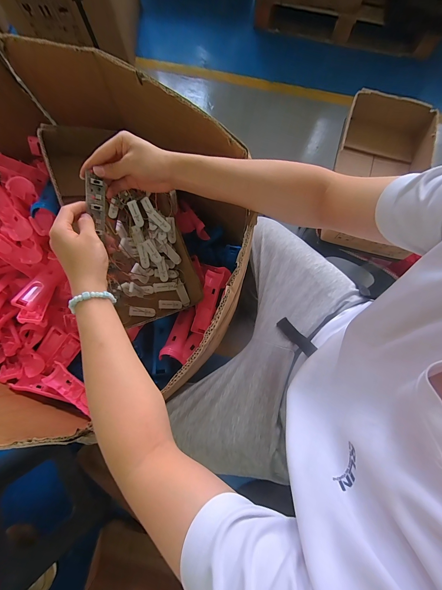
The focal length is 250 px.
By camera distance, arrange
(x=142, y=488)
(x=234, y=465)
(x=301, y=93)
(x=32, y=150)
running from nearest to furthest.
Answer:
(x=142, y=488), (x=234, y=465), (x=32, y=150), (x=301, y=93)

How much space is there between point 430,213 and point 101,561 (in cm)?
141.2

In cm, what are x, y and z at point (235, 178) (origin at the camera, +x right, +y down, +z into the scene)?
(2.0, -16.7, 37.9)

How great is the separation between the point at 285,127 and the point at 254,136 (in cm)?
17.4

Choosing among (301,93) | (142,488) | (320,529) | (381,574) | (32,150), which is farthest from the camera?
(301,93)

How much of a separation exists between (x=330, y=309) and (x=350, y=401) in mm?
239

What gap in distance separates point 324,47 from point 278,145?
2.605 feet

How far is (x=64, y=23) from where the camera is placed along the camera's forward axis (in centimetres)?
141.0

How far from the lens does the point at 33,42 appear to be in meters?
0.49

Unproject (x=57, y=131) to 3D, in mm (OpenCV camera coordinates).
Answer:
(-328, -323, 520)

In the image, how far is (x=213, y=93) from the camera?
153.2cm

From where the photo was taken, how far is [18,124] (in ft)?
2.01

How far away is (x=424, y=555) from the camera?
0.13 metres

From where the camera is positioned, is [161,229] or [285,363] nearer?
[285,363]

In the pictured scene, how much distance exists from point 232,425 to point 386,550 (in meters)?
0.36

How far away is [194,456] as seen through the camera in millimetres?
490

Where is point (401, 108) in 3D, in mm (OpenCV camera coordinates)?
(470, -480, 699)

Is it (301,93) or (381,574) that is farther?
(301,93)

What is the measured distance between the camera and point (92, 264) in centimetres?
34.1

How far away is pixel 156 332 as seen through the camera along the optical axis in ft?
1.93

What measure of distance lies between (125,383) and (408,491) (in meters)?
0.27

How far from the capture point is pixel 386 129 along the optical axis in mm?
746

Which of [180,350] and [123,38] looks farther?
[123,38]
